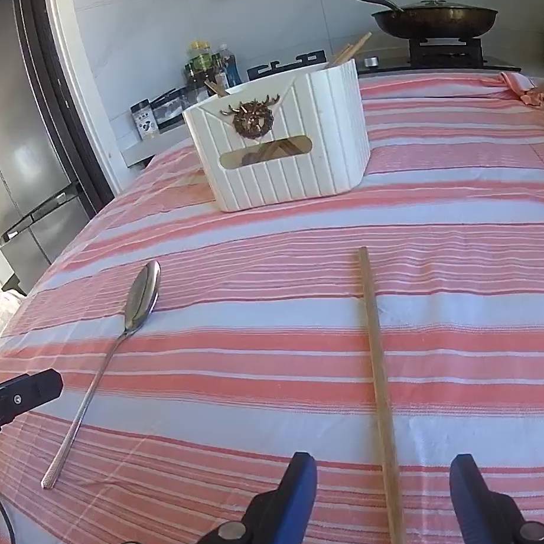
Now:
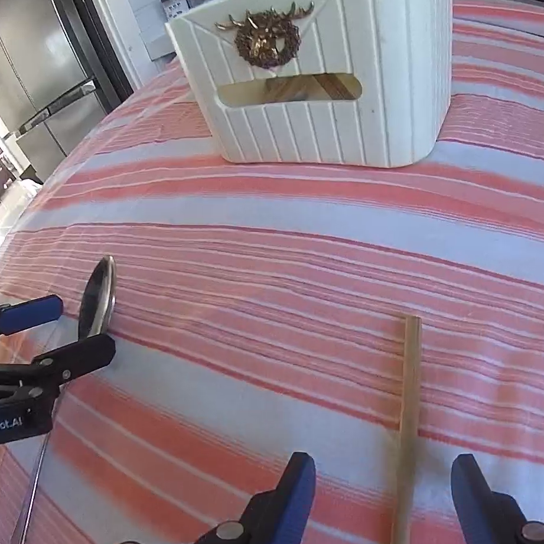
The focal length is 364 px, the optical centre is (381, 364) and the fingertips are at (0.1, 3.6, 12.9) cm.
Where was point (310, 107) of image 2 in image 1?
[281, 161]
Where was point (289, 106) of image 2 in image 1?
[268, 163]
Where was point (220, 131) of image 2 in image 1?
[221, 188]
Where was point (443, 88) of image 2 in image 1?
[361, 137]
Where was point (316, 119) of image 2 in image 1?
[286, 169]
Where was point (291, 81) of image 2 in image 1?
[268, 147]
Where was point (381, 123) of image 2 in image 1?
[327, 164]
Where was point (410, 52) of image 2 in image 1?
[336, 117]
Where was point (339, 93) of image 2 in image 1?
[295, 151]
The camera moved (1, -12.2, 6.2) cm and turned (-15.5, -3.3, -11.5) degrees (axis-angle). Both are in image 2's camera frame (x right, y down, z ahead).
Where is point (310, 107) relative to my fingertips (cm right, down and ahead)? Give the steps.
In image 1: (281, 161)
Lens distortion: too large to triangulate
Depth by eye ≈ 16.5 cm
Right of the camera ≈ -4.0 cm
Down from the camera ≈ -14.6 cm
Offset = (right, down, depth) − fingertips = (-4.0, -14.6, 16.5) − (0.1, 3.6, 12.9) = (-4.1, -18.2, 3.6) cm
Would the fingertips close on that exact spot? no
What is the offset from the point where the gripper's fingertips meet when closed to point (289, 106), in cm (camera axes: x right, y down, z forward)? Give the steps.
In image 1: (268, 163)
Lens distortion: too large to triangulate
Depth by eye ≈ 16.6 cm
Right of the camera ≈ -5.3 cm
Down from the camera ≈ -15.0 cm
Offset = (right, down, depth) − fingertips = (-5.3, -15.0, 16.6) − (0.1, 3.6, 12.9) = (-5.4, -18.6, 3.7) cm
Would the fingertips close on that exact spot? no
